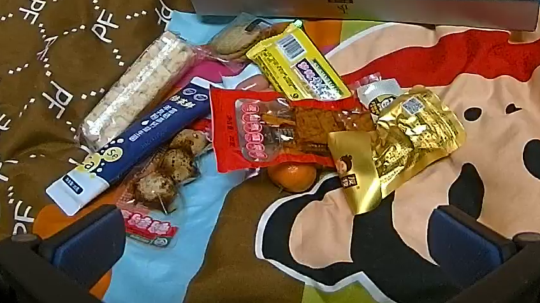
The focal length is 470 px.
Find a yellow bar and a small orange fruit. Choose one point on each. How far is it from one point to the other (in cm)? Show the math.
Yellow bar: at (295, 60), depth: about 40.4 cm
Small orange fruit: at (292, 176), depth: about 33.4 cm
Gap across the image: about 8.8 cm
Depth gap = 40.4 - 33.4 = 7.0 cm
Straight-line distance = sqrt(gap across the image^2 + depth gap^2) = sqrt(8.8^2 + 7.0^2) = 11.2 cm
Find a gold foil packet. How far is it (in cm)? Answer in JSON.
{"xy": [401, 150], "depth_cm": 32.5}
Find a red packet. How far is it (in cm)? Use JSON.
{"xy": [273, 137], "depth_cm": 34.5}
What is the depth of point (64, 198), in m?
0.327
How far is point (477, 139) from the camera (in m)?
0.321
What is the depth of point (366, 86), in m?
0.385
